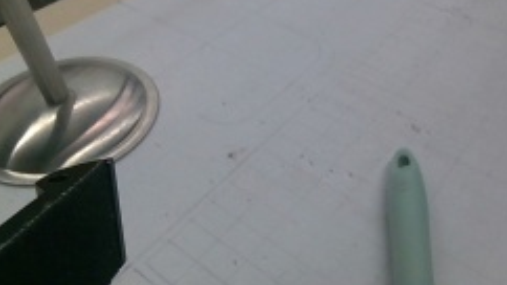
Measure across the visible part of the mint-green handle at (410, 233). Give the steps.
Real span ≈ 2.3 cm
Endpoints: (387, 235), (427, 232)
Span in pixels = √((427 - 387)² + (235 - 232)²) = 40 px
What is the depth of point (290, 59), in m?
0.42
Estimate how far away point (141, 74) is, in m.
0.40
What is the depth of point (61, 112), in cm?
35.0
